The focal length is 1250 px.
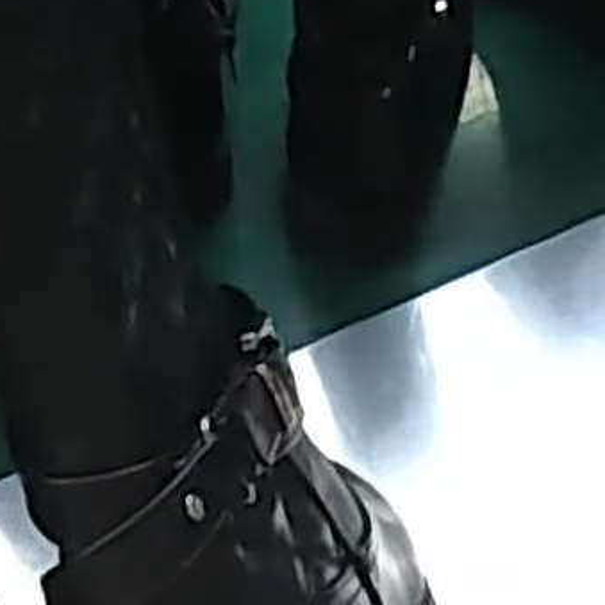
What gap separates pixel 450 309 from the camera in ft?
3.04

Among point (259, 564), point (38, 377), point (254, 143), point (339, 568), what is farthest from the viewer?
point (254, 143)

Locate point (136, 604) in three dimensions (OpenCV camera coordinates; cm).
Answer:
(-3.2, 5.8, 23.9)

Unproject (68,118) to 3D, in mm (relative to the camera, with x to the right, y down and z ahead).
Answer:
(-44, -34, 245)

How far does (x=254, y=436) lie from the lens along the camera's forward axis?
0.866 feet

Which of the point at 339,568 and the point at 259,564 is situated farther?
the point at 339,568

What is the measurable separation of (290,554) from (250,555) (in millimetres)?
17

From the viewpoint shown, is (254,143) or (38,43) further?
(254,143)

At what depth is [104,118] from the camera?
259 millimetres

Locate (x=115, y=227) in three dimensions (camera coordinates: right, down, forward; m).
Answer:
(-0.037, -0.014, 0.254)

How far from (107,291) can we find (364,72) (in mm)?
280

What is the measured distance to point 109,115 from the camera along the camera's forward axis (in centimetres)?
26.2

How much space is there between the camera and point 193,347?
27.6 cm

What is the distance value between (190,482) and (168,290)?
0.05m

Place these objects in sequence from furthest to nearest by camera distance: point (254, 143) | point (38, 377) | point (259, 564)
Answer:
1. point (254, 143)
2. point (259, 564)
3. point (38, 377)

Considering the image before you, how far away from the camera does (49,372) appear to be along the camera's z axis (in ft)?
0.77

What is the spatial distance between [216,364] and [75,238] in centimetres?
5.4

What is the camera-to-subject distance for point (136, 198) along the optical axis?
10.45 inches

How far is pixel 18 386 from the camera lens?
0.23 meters

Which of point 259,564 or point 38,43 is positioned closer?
point 38,43

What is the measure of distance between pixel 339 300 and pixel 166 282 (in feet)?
1.13

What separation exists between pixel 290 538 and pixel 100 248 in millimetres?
81

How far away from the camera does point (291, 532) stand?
0.937 ft
